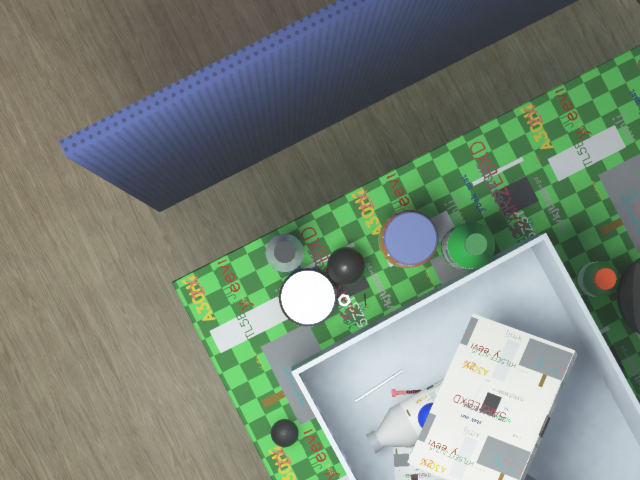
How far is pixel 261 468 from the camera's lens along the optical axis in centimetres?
360.5

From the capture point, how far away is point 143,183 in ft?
9.44

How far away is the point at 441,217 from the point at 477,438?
0.35 meters

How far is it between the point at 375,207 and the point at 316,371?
0.840ft

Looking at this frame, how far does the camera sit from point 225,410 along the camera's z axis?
3607mm

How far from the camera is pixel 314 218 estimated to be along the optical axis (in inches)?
106.39

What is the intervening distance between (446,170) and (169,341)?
106.6 cm

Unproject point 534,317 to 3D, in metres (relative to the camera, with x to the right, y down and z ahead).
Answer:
(0.315, 0.114, 2.700)

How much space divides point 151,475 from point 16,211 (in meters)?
0.58

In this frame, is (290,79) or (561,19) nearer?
(290,79)

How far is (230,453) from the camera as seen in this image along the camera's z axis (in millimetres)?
3605

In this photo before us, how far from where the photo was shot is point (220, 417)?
3.61 m

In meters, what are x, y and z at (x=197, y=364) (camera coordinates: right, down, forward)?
(-0.241, 0.244, 3.608)

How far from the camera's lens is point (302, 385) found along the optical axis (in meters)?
2.53

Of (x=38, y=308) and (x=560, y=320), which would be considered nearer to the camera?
(x=560, y=320)

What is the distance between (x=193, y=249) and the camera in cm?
361.5
